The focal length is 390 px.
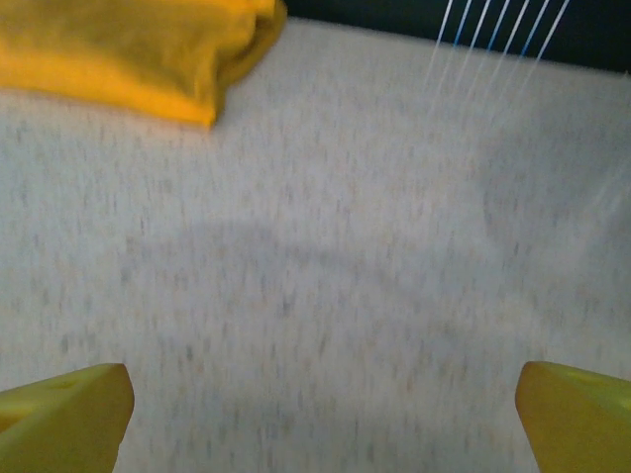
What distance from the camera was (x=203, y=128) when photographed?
252 millimetres

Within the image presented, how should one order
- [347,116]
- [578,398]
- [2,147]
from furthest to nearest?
1. [347,116]
2. [2,147]
3. [578,398]

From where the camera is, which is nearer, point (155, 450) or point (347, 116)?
point (155, 450)

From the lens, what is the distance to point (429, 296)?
7.05 inches

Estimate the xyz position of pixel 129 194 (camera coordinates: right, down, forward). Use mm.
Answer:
(-99, -22, 205)

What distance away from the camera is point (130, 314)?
158 millimetres

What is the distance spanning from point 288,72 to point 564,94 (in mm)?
247

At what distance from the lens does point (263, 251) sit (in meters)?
0.188

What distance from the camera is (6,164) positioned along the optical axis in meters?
0.211

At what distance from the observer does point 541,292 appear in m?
0.187

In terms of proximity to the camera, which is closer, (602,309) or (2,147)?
(602,309)

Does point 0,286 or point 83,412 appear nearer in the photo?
point 83,412

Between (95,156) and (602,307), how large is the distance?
28.0 cm

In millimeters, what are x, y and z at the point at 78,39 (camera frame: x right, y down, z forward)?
(-161, -135, 264)

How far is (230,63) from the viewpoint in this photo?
0.300m

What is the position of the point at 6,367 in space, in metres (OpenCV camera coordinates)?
(-0.111, 0.047, 0.138)

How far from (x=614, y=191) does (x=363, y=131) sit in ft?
0.559

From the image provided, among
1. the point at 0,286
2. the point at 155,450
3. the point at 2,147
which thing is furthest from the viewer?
the point at 2,147

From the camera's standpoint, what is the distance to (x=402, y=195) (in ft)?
0.744

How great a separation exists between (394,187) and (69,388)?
7.53 inches

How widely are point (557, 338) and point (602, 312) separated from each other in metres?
0.034

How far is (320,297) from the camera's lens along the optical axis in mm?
173

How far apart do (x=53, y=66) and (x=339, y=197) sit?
0.672ft
